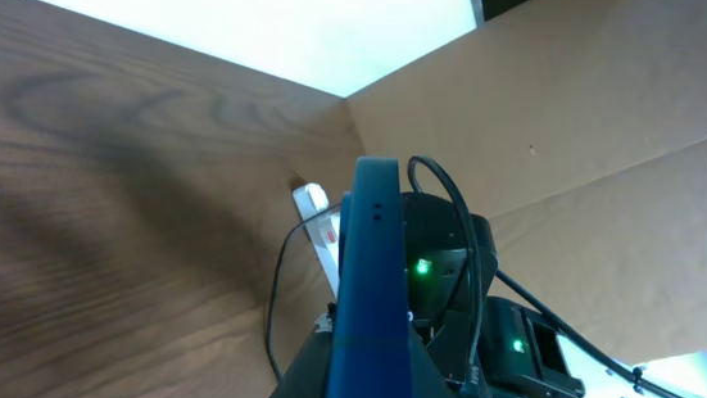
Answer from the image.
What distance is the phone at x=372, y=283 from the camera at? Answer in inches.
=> 3.2
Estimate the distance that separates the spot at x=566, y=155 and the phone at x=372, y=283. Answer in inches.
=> 36.0
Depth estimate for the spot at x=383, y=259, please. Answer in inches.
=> 3.4
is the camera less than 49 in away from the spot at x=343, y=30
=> yes
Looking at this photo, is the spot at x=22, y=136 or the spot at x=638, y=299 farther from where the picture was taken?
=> spot at x=638, y=299
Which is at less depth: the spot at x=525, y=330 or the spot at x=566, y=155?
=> spot at x=525, y=330
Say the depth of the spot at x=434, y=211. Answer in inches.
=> 9.7
